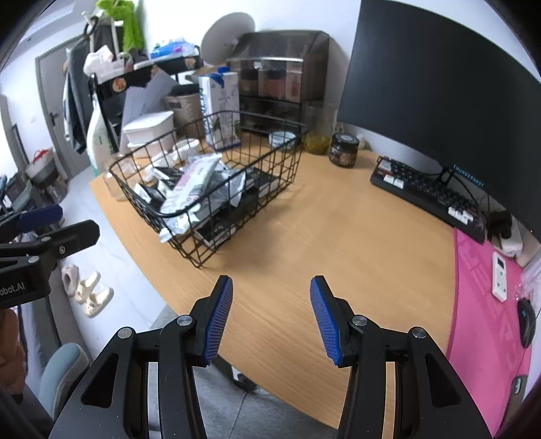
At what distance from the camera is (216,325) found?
82mm

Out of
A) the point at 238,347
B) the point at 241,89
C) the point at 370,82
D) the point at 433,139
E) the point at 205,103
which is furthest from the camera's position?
the point at 241,89

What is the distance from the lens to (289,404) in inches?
6.08

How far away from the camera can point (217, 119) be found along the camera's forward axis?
17.06 inches

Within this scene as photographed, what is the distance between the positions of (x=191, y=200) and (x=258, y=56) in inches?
18.98

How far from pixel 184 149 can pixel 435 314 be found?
1.924 ft

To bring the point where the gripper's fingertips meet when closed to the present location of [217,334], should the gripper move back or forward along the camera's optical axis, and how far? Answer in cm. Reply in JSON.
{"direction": "back", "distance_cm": 5.0}

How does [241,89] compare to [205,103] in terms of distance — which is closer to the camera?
[205,103]

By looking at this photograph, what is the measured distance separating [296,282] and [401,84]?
37.5cm

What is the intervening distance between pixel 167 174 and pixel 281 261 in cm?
22.4

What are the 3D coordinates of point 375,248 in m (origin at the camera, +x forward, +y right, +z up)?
(0.290, 0.163, -0.033)

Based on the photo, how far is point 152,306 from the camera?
95.8 cm

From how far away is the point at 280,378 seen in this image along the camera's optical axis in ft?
0.573

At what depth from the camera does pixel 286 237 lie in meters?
0.307

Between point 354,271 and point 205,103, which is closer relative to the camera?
point 354,271

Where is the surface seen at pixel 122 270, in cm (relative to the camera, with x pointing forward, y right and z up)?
(109.5, -95.9, -28.8)

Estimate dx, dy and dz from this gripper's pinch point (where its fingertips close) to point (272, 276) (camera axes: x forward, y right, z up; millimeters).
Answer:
(133, 3, -27)

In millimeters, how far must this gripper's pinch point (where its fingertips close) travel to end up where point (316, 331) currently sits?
127

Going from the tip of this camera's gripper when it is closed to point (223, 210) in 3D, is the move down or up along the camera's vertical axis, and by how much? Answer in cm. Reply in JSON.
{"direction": "up", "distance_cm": 6.1}

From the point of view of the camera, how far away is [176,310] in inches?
8.88

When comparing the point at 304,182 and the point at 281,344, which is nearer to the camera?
the point at 281,344

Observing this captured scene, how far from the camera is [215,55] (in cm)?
45.0

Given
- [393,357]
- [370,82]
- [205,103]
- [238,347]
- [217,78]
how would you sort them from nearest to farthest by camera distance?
[393,357] < [238,347] < [370,82] < [217,78] < [205,103]

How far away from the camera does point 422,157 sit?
1.385 feet

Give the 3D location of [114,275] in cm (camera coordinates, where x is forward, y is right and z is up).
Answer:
(106.6, -102.4, -31.9)

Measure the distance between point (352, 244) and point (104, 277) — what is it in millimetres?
1478

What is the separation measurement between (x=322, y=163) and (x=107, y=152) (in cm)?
64.6
